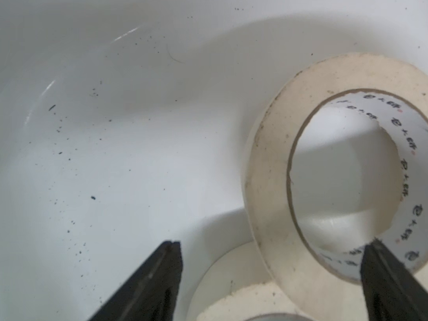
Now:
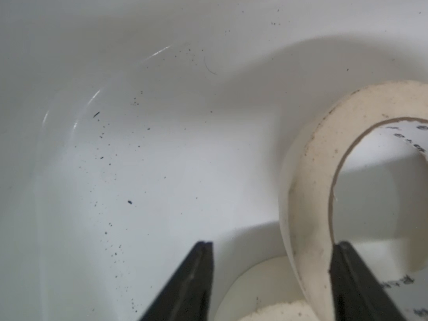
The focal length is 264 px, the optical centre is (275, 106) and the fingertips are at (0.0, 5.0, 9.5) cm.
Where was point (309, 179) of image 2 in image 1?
[263, 168]
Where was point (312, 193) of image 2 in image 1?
[269, 182]
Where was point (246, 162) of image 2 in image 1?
[211, 150]
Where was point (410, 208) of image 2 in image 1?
[372, 179]
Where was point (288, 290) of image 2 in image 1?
[260, 272]
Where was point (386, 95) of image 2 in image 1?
[329, 72]
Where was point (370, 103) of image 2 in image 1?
[314, 82]
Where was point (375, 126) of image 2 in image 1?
[323, 104]
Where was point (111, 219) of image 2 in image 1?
[73, 216]
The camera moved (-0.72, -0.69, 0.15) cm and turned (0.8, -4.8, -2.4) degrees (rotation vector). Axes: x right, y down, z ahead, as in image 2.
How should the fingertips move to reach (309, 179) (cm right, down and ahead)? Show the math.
Same point in image 1: (263, 168)
Lens distortion: small, but non-square pixels can throw off triangulation
Depth ≈ 11.0 cm
Right of the camera ≈ 1.4 cm
Down from the camera ≈ 2.8 cm
Offset = (right, down, depth) - fingertips = (1.4, 2.8, 11.0) - (0.0, 5.0, 9.5) = (1.4, -2.2, 1.5) cm
Would closing now pinch that exact spot? no
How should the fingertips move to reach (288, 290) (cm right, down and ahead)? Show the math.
Same point in image 1: (260, 272)
Lens distortion: small, but non-square pixels can throw off triangulation
Depth ≈ 14.4 cm
Right of the camera ≈ 0.7 cm
Down from the camera ≈ 9.4 cm
Offset = (right, down, depth) - fingertips = (0.7, 9.4, 14.4) - (0.0, 5.0, 9.5) = (0.7, 4.4, 4.9) cm
Would closing now pinch that exact spot? no
